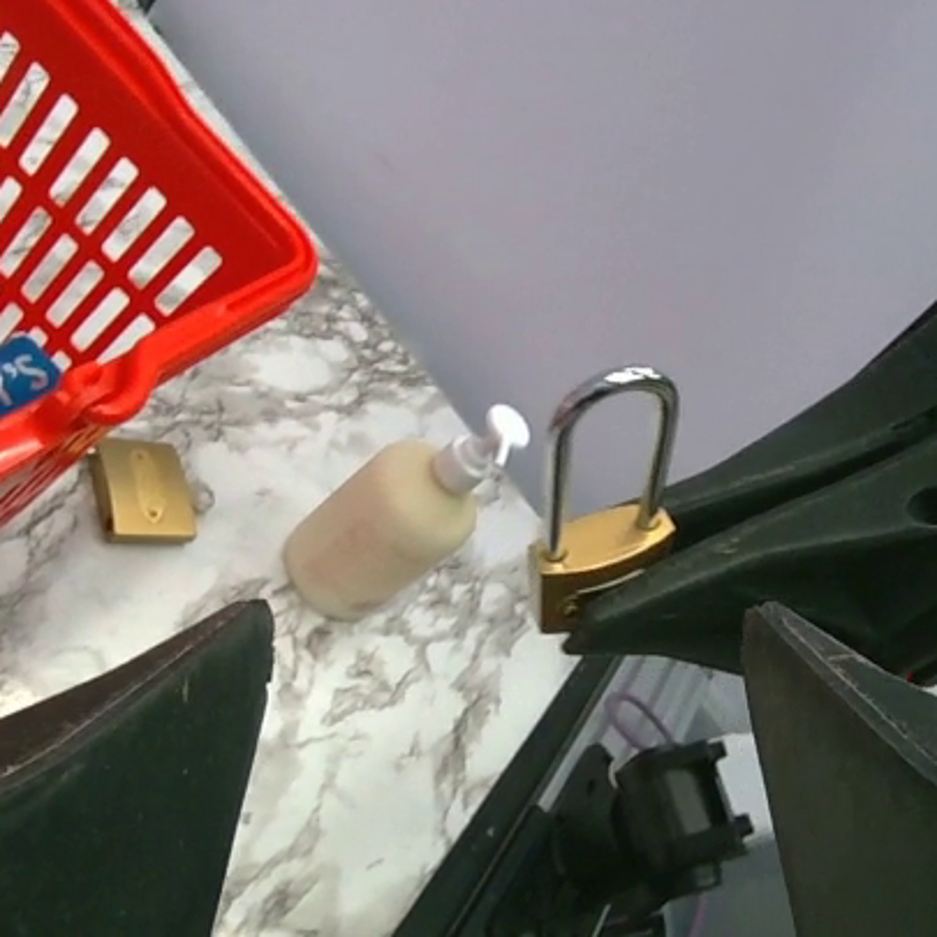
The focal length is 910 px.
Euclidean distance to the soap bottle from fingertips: 393 mm
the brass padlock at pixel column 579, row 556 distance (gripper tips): 38 mm
